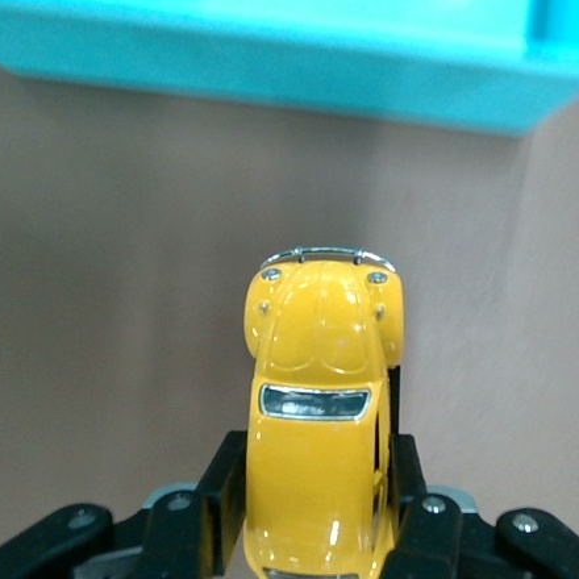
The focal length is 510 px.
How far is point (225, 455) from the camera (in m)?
0.144
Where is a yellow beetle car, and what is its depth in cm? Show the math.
Location: (323, 305)
Edge pixels: (250, 412), (389, 413)
Size in the image = √((389 - 250)² + (413 - 412)²) = 139 px
Real size ≈ 4.0 cm
Distance = focal length × real size / size in the image = 510 × 4.0 / 139 = 14.7 cm
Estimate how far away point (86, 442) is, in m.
0.280
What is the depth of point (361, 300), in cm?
14.9
